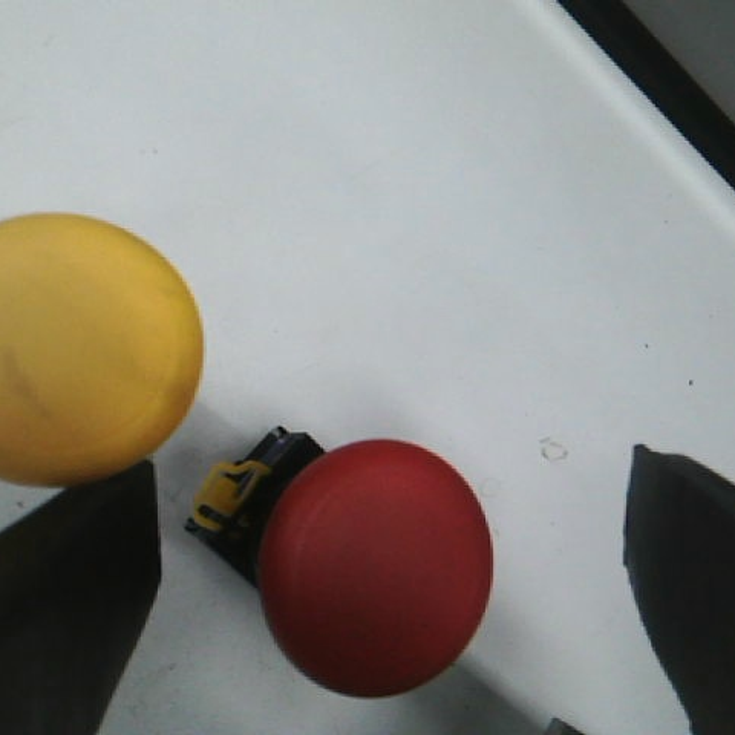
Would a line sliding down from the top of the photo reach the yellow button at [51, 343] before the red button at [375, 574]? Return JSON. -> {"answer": "yes"}
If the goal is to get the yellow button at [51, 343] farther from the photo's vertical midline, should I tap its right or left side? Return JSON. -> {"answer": "right"}
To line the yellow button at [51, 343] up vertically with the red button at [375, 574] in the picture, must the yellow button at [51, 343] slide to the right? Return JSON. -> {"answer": "yes"}
